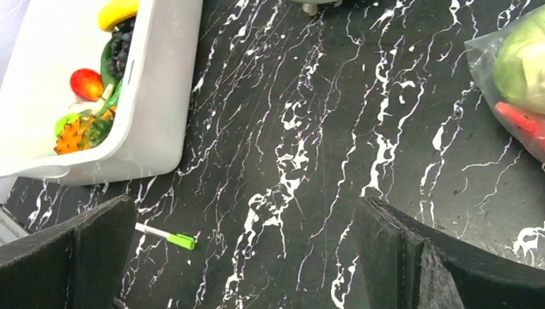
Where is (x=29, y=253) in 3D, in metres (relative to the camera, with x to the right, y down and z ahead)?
(-0.059, 0.024, 0.088)

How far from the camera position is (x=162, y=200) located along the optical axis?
552 mm

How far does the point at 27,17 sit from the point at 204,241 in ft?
1.70

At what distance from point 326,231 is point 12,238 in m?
0.63

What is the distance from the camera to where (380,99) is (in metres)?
0.45

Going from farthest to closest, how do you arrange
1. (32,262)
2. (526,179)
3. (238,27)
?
(238,27) > (526,179) > (32,262)

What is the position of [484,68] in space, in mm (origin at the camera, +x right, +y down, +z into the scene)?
(217, -88, 385)

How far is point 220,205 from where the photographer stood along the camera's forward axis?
1.645 feet

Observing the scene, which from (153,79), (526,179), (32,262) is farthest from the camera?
(153,79)

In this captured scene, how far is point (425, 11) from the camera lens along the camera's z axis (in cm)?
46.0

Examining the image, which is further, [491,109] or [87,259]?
[491,109]

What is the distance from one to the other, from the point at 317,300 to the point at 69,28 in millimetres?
669

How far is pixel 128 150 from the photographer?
45.1 cm

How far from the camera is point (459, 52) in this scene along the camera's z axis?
423mm

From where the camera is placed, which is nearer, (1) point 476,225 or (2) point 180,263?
(1) point 476,225

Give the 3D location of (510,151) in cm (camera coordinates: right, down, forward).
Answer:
(23.2, -0.3, 36.6)

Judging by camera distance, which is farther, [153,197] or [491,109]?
[153,197]

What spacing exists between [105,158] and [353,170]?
11.31 inches

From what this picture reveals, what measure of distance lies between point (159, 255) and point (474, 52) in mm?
463

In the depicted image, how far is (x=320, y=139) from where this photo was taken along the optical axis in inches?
18.35

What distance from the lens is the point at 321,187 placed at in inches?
17.46

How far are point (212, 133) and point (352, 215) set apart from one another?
24.4 centimetres

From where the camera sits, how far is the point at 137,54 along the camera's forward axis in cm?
45.4
